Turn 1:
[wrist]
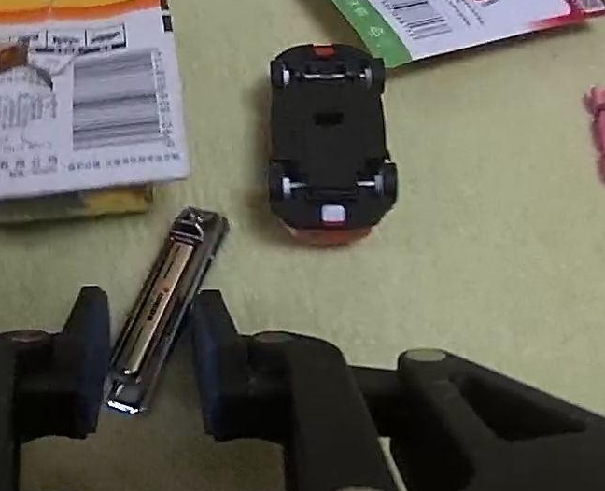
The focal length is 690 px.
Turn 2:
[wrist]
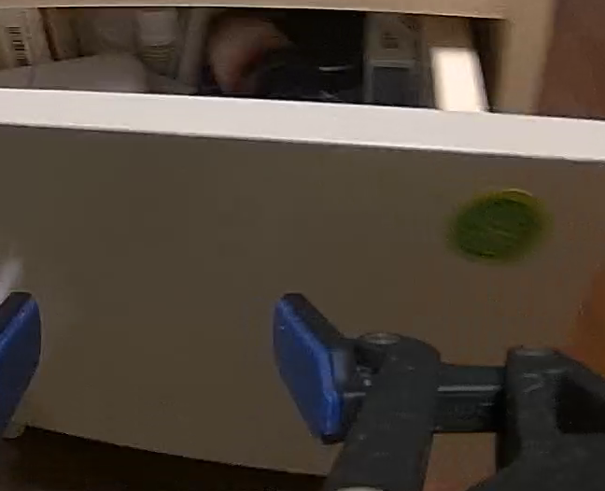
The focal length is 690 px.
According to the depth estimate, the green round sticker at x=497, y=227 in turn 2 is 14.6 centimeters from the camera.
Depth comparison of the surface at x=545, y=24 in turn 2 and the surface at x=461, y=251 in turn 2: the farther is the surface at x=545, y=24 in turn 2.
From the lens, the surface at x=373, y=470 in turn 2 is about 7.0 centimeters away.
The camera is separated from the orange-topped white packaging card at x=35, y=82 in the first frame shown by 16.5 centimeters.
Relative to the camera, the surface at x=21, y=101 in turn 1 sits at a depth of 16.1 centimeters.
